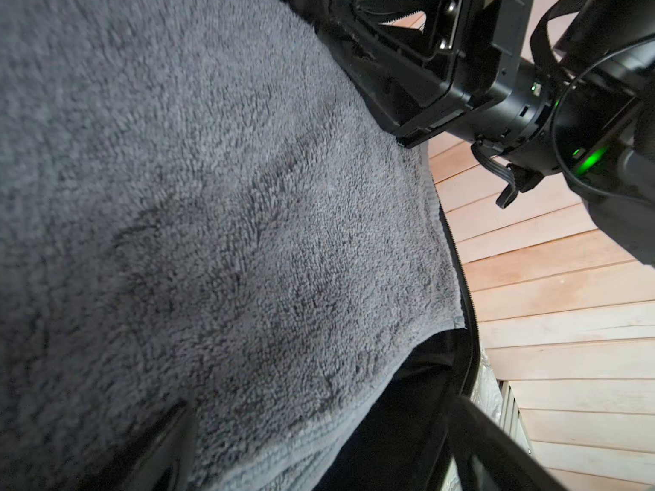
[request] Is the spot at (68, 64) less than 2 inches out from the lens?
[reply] no
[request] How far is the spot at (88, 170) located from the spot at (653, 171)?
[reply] 11.1 inches
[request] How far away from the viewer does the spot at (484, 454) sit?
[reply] 2.9 inches
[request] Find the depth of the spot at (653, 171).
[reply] 7.0 inches
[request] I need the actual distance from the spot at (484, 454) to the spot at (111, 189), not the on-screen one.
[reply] 4.8 inches
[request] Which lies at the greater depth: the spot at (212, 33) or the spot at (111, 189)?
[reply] the spot at (212, 33)
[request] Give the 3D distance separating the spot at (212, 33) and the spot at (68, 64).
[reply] 2.1 inches
